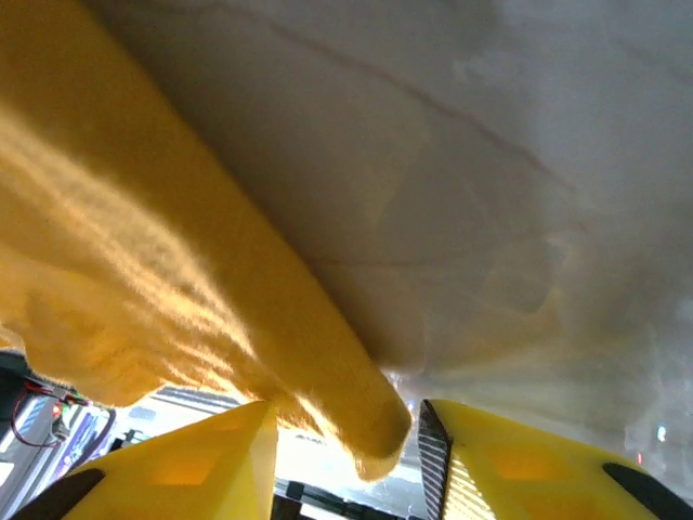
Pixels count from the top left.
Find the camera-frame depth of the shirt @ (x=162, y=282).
0.07 meters

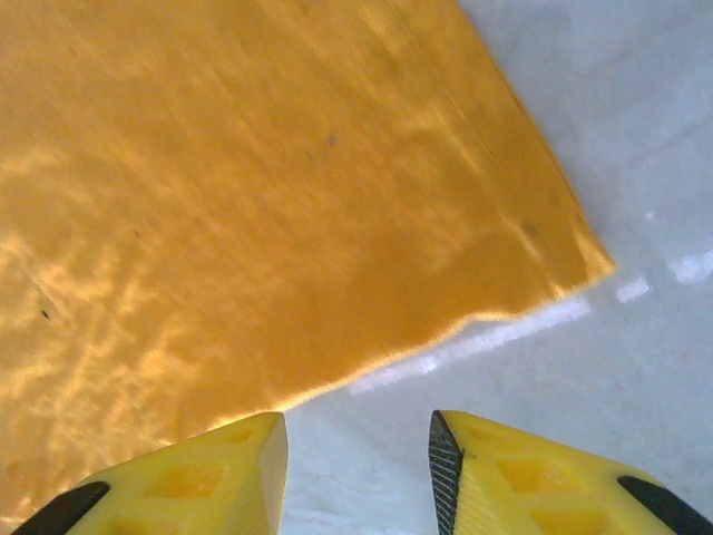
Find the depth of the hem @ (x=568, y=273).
0.14 meters

